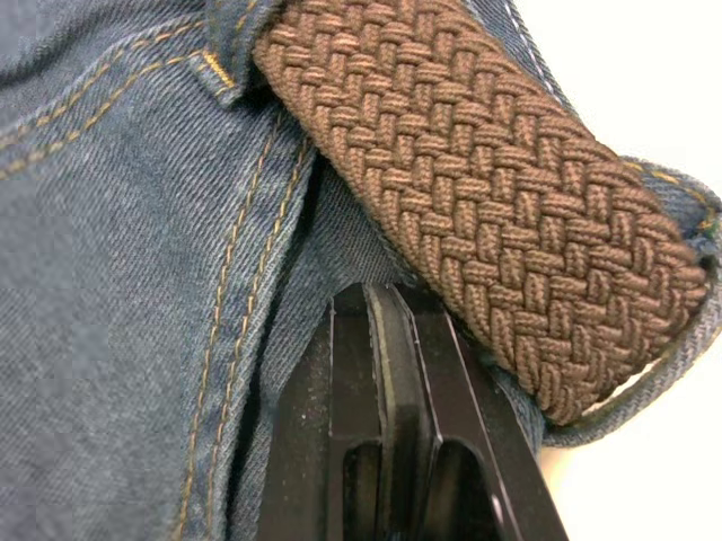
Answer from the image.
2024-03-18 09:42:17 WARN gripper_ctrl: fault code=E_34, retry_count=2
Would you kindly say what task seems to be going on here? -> Handling a belt on jeans
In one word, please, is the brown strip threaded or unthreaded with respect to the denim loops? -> Threaded
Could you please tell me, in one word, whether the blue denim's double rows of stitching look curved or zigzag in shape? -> Curved
Tell me the distance between the surface at (663, 197) and the belt located at (486, 213). -> Around 4.2 centimeters.
Is the surface at (526, 246) in excess of 5 centimeters from the lens? -> yes
Tell me the distance between the camera and the belt located at (486, 213). -> Roughly 7.0 centimeters from the viewpoint.
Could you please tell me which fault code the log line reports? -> The fault code is E_34.
i need the depth for the surface at (663, 197) -> About 8.5 centimeters from the camera.
